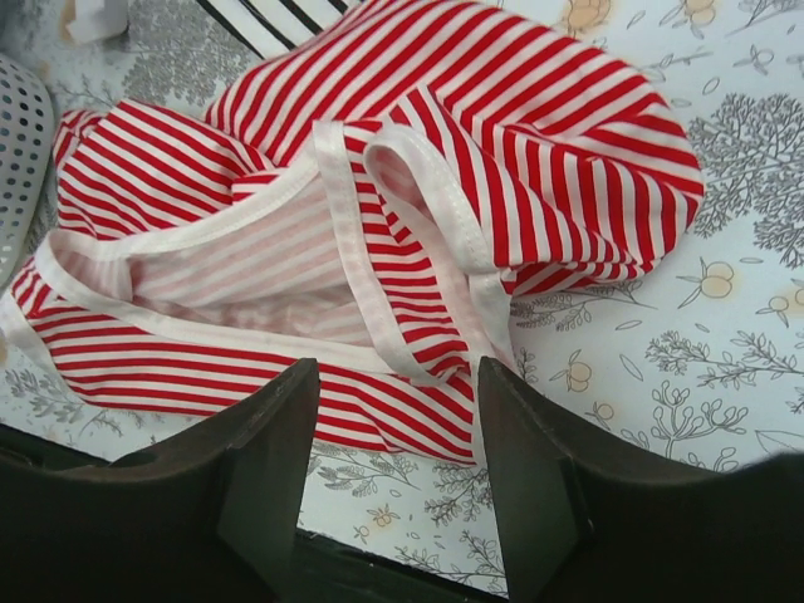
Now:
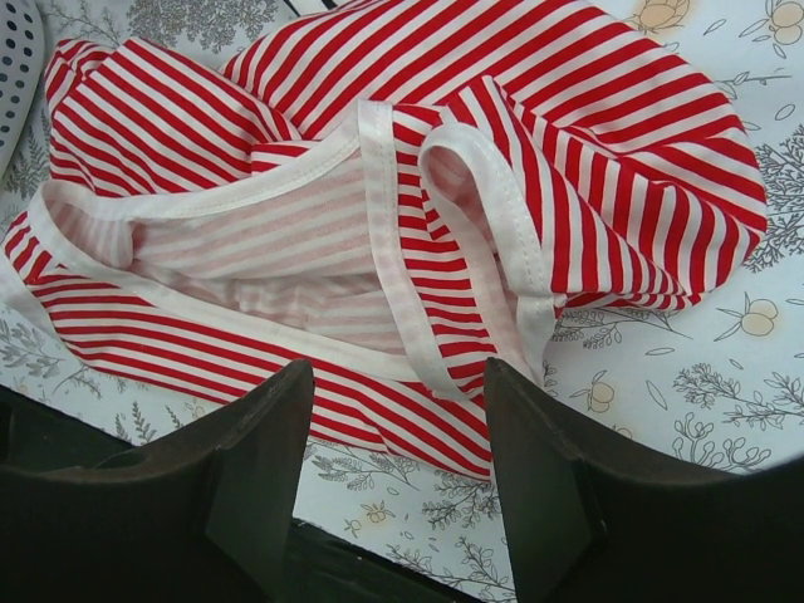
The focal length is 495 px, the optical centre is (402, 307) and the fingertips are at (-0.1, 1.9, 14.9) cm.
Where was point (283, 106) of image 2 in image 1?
[256, 141]
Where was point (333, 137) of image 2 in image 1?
[299, 161]
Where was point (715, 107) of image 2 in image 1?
[636, 88]
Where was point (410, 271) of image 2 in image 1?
[377, 273]
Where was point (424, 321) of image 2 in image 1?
[388, 313]
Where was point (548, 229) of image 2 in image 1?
[485, 209]
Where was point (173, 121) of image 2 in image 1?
[161, 166]
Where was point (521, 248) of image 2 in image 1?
[462, 228]
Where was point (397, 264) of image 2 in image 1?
[364, 267]
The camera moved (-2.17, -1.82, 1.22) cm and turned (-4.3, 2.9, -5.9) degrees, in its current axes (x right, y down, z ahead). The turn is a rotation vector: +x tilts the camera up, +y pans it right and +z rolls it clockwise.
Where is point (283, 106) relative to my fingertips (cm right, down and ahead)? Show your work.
Same point in image 1: (256, 141)
Lens distortion: small
Without the rotation = (256, 141) rotated by (4.3, -2.9, 5.9) degrees = (244, 79)
Disparity in x = 244 - 283 = -39 px
Pixels from centre = 244 - 402 = -158 px
Depth = (focal length * move right - pixels from centre * move ahead) / disparity = (495 * (-2.17) - (-158) * 1.22) / (-39) = (-1074.15 - (-192.76)) / (-39) = -881.39 / (-39) = 22.6 cm
Right of the camera = (x - centre x) * depth / focal length = (283 - 402) * 22.6 / 495 = -5.4 cm
Down from the camera = (y - centre y) * depth / focal length = (106 - 307) * 22.6 / 495 = -9.2 cm
From the fingertips = (right, down, depth) - fingertips = (-5.4, -9.2, 22.6) - (-0.1, 1.9, 14.9) = (-5.3, -11.1, 7.7) cm
Between the fingers? no
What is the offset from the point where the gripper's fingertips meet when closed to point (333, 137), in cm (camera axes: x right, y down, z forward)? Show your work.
Same point in image 1: (299, 161)
Lens distortion: small
Without the rotation = (299, 161) rotated by (4.3, -2.9, 5.9) degrees = (288, 106)
Disparity in x = 288 - 333 = -45 px
Pixels from centre = 288 - 402 = -114 px
Depth = (focal length * move right - pixels from centre * move ahead) / disparity = (495 * (-2.17) - (-114) * 1.22) / (-45) = (-1074.15 - (-139.08)) / (-45) = -935.07 / (-45) = 20.8 cm
Right of the camera = (x - centre x) * depth / focal length = (333 - 402) * 20.8 / 495 = -2.9 cm
Down from the camera = (y - centre y) * depth / focal length = (137 - 307) * 20.8 / 495 = -7.1 cm
From the fingertips = (right, down, depth) - fingertips = (-2.9, -7.1, 20.8) - (-0.1, 1.9, 14.9) = (-2.8, -9.0, 5.9) cm
Between the fingers? no
